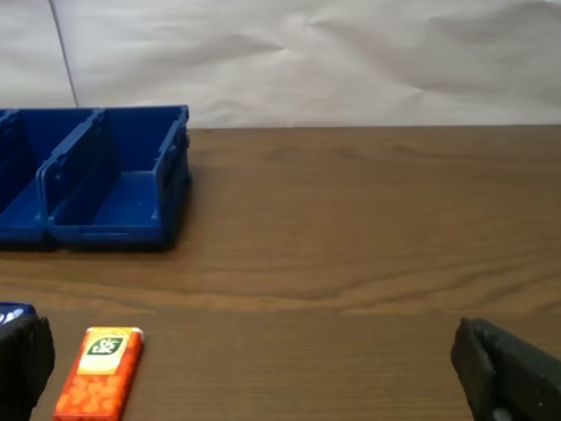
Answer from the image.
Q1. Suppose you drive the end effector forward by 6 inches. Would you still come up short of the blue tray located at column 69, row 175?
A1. Yes.

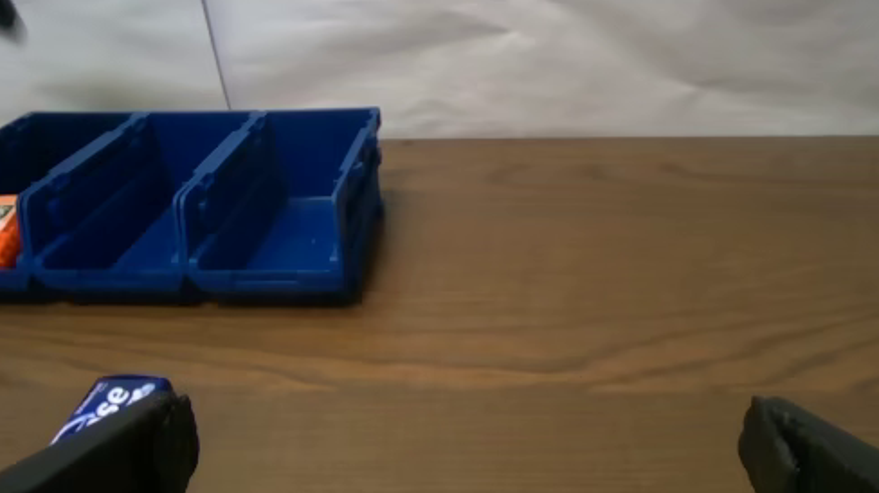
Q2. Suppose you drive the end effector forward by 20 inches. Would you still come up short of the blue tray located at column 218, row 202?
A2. No.

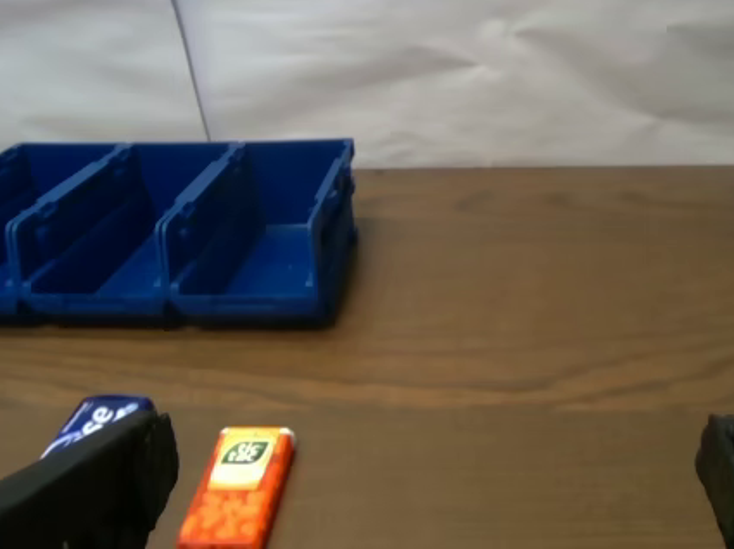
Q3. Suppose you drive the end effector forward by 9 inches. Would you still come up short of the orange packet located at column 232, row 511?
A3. No.

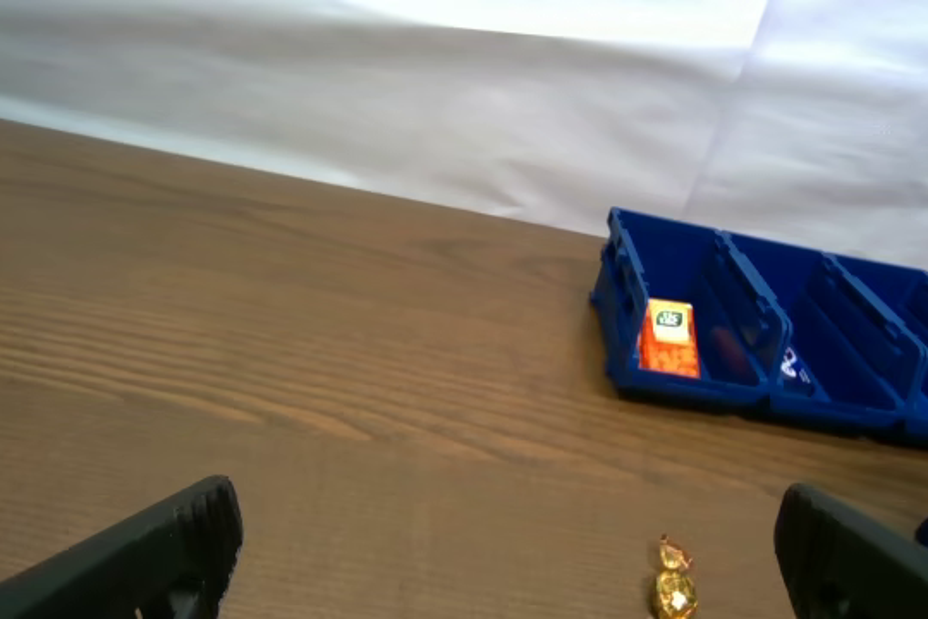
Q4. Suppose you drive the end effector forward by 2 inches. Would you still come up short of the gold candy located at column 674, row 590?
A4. Yes.

